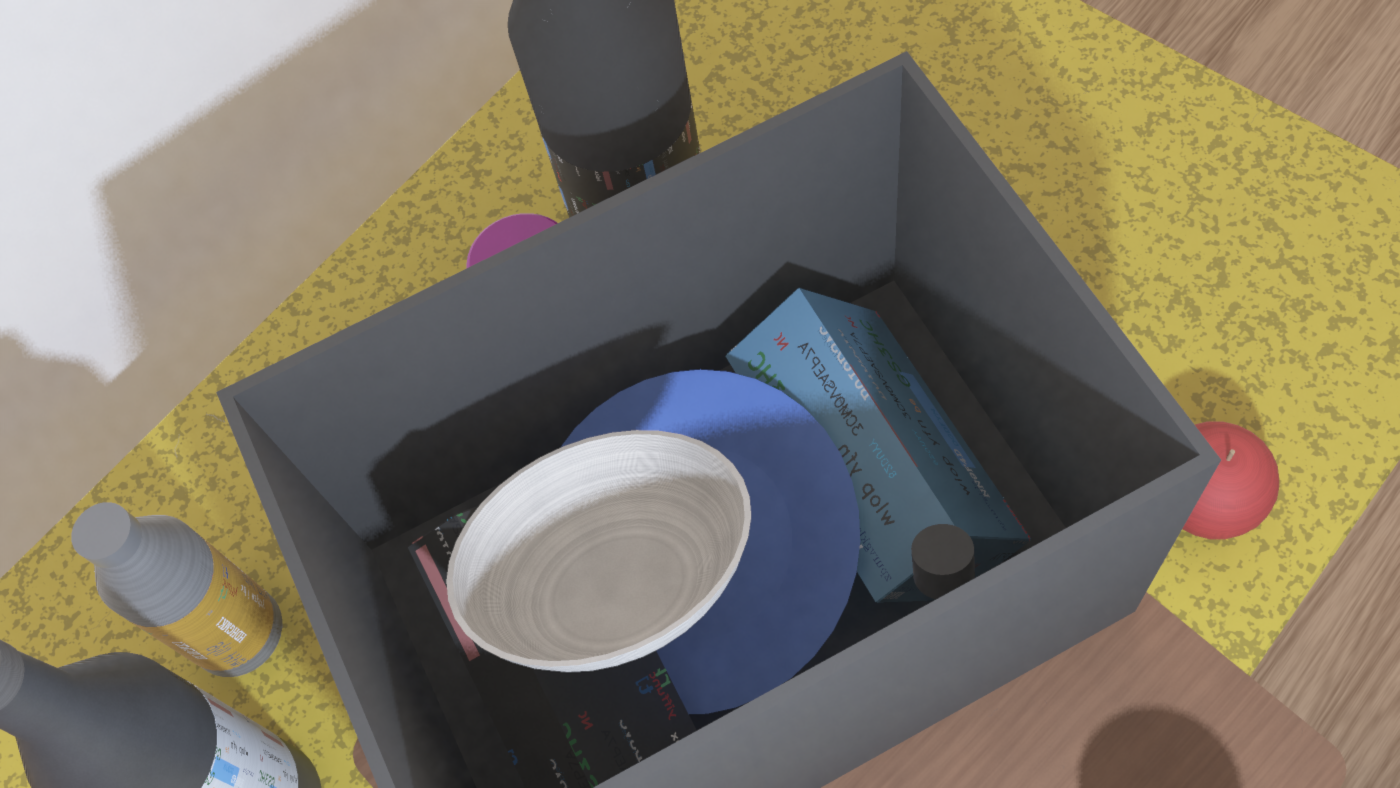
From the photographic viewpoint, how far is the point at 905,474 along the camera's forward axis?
75.8cm

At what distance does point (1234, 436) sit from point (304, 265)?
0.705 meters

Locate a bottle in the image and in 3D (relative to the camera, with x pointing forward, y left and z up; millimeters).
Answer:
(178, 589), at (752, 270, -101)

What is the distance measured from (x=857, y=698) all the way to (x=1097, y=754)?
20.2 centimetres

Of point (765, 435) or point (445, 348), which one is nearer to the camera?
point (445, 348)

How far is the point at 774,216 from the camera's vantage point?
793 mm

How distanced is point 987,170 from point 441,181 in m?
0.438

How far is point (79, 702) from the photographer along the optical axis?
0.608 metres

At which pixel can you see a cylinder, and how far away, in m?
(942, 559), 0.711 m

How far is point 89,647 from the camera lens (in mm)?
878

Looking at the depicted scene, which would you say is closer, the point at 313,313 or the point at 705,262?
the point at 705,262

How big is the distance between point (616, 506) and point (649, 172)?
199 millimetres

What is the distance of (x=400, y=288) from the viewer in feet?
3.170

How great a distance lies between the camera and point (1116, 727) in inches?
31.34

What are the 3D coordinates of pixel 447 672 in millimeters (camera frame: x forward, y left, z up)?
(845, 147, -162)

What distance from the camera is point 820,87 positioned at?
3.290 feet

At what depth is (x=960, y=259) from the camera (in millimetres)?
792

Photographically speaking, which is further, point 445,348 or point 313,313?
point 313,313

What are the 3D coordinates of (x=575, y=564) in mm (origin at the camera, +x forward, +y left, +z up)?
(713, 61, -84)
